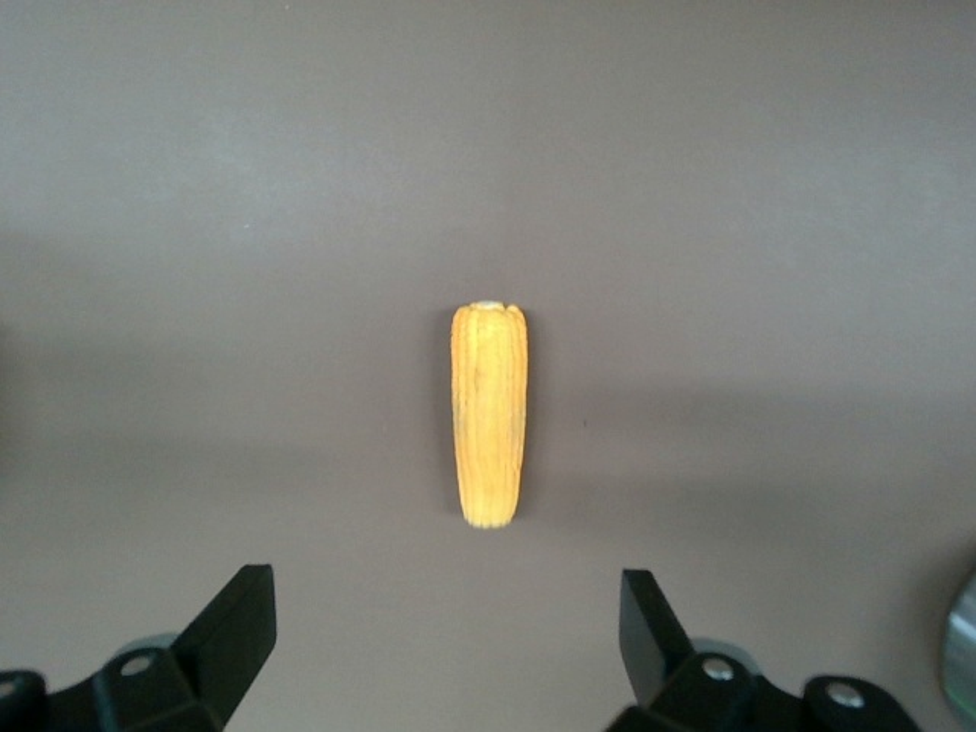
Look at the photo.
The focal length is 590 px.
Operator: Which horizontal and vertical shift centers the end effector on the corn at [490, 339]? Roughly is fine.
Robot: Before approaching the corn at [490, 339], the arm must first move 0 inches right and 2 inches up.
Operator: Where along the depth axis is the corn at [490, 339], counting from the camera? Roughly is fine.
Robot: In this image, the depth of the corn at [490, 339] is roughly 15 inches.
